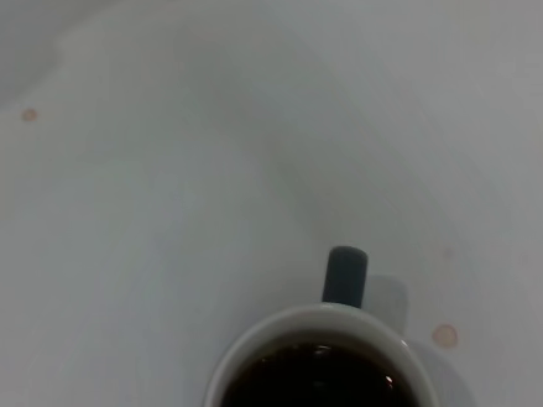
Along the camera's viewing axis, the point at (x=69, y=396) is 337 mm out.
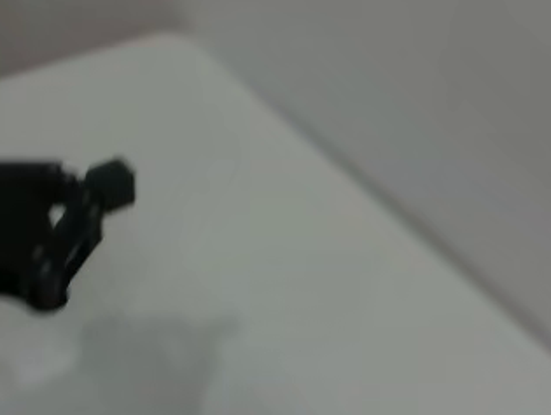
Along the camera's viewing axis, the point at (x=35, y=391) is 572 mm out.
